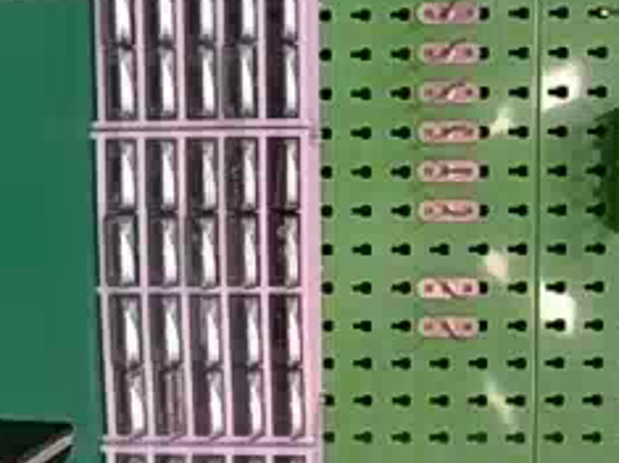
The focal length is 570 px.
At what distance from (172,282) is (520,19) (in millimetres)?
520

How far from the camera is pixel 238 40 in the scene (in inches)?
22.42

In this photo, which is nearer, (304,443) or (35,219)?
(35,219)

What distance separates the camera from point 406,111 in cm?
70.9

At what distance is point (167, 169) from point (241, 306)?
159mm

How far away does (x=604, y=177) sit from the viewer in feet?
2.262

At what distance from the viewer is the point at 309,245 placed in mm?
627

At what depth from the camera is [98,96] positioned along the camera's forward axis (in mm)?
594

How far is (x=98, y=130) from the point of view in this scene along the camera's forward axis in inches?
23.44

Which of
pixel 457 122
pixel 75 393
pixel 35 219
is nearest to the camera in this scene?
pixel 35 219

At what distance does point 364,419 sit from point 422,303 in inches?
6.75

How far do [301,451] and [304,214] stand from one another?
246 millimetres

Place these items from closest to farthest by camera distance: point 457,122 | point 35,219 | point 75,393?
point 35,219 → point 75,393 → point 457,122

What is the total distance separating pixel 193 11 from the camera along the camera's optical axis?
22.70 inches

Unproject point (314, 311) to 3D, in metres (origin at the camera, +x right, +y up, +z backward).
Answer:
(0.007, -0.094, -0.674)

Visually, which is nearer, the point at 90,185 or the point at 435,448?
the point at 90,185

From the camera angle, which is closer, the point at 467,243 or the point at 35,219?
the point at 35,219

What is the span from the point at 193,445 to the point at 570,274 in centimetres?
49.1

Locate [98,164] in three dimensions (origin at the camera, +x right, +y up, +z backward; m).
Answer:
(-0.215, 0.070, -0.598)

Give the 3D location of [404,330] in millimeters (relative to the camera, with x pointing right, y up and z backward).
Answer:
(124, -128, -739)

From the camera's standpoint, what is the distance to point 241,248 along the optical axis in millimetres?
591

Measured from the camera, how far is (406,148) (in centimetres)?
71.2

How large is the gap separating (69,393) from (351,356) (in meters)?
0.333
